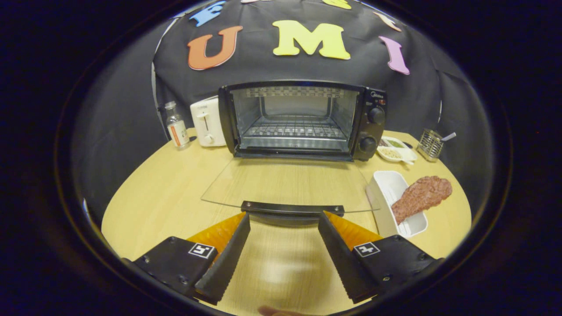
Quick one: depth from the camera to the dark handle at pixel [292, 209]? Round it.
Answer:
Maybe 18 cm.
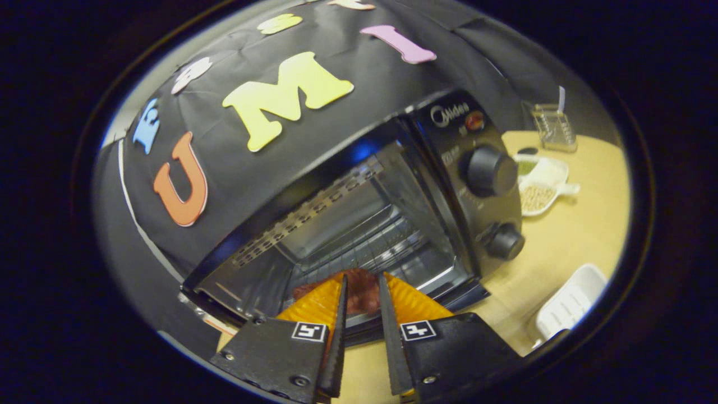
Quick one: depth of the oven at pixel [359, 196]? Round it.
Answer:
Maybe 33 cm.
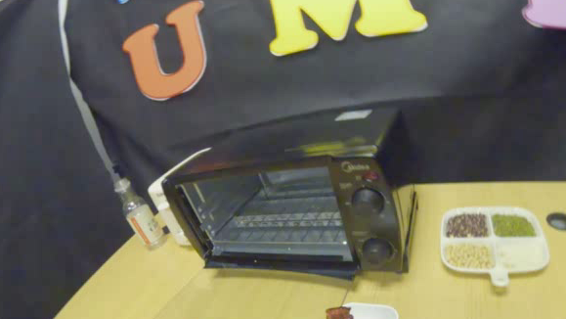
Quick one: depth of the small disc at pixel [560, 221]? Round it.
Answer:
Maybe 35 cm.
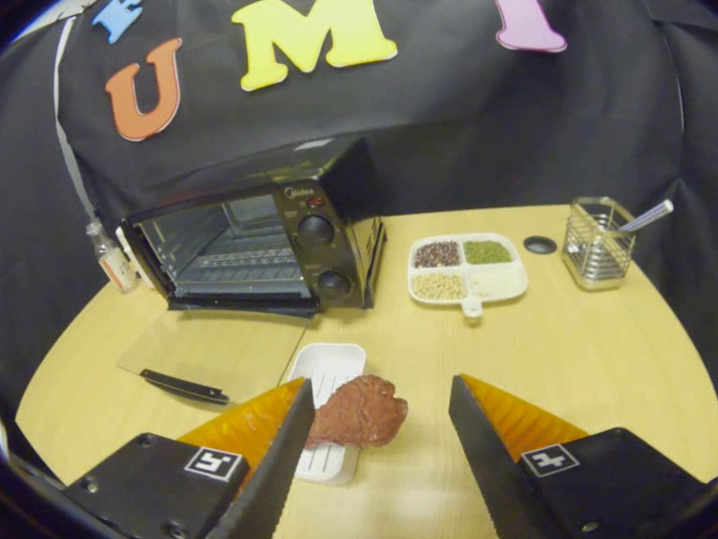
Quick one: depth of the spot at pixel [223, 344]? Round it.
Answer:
Maybe 38 cm.
